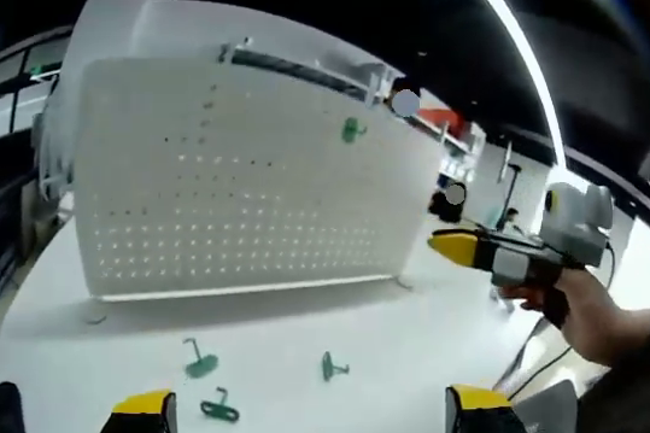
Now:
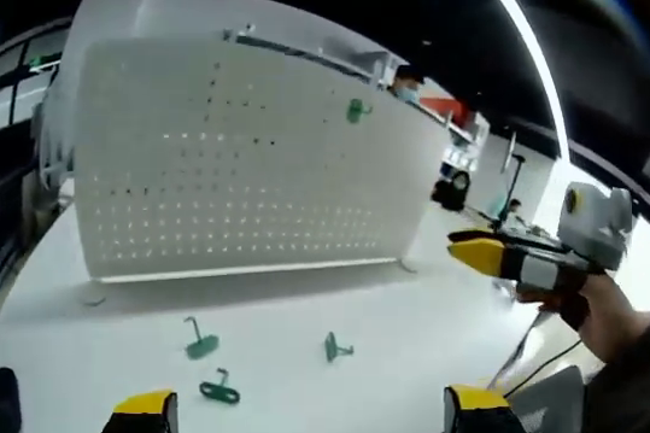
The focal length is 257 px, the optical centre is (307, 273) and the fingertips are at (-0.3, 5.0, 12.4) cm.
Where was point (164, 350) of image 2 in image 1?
[164, 369]
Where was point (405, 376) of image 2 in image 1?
[402, 391]
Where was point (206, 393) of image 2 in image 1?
[207, 412]
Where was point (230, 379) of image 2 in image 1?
[229, 397]
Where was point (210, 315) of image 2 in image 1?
[210, 335]
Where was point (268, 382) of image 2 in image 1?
[266, 401]
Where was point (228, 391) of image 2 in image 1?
[228, 410]
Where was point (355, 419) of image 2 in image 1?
out of view
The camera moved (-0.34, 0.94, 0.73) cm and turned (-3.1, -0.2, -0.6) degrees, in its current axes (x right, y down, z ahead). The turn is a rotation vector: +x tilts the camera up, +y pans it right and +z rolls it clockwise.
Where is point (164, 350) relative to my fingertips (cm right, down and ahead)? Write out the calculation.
Same point in image 1: (164, 369)
Lens distortion: too large to triangulate
Estimated depth ~ 27.1 cm
Right of the camera ~ -17.7 cm
Down from the camera ~ 9.5 cm
From the fingertips = (right, down, depth) - fingertips = (-17.7, 9.5, 27.1) - (-0.3, 5.0, 12.4) = (-17.4, 4.5, 14.7) cm
Between the fingers? no
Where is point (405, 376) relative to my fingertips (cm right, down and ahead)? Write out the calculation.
Same point in image 1: (402, 391)
Lens distortion: too large to triangulate
Estimated depth ~ 32.5 cm
Right of the camera ~ 13.9 cm
Down from the camera ~ 14.7 cm
From the fingertips = (right, down, depth) - fingertips = (13.9, 14.7, 32.5) - (-0.3, 5.0, 12.4) = (14.2, 9.7, 20.1) cm
Between the fingers? no
